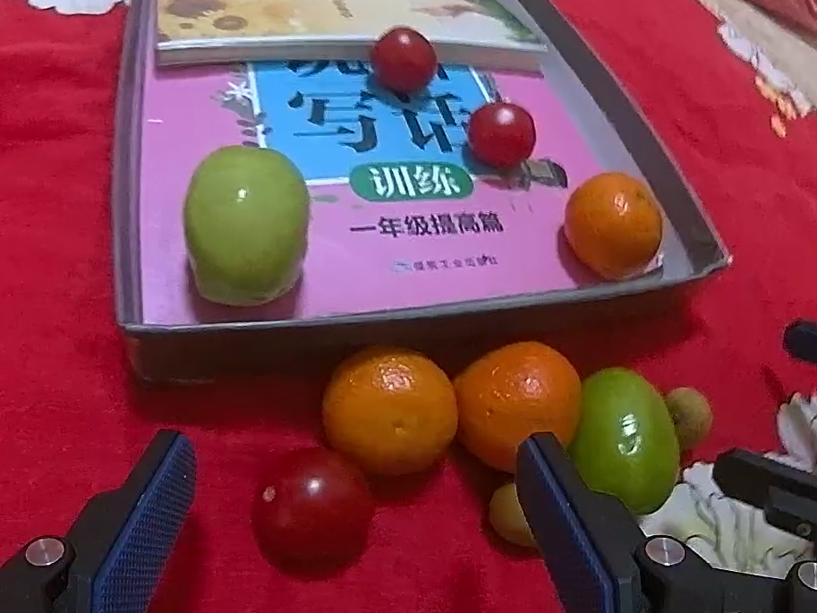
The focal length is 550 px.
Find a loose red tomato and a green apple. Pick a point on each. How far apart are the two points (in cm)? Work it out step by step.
Loose red tomato: at (312, 511), depth ≈ 13.3 cm
Green apple: at (245, 226), depth ≈ 14.6 cm
Offset across the image ≈ 7.6 cm
Depth offset = 14.6 - 13.3 = 1.3 cm
Straight-line distance = sqrt(offset across the image^2 + depth offset^2) = sqrt(7.6^2 + 1.3^2) = 7.7 cm
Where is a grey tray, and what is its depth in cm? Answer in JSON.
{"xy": [418, 336], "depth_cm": 15.9}
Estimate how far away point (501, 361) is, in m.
0.160
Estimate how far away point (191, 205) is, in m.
0.147
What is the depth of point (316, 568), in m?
0.142
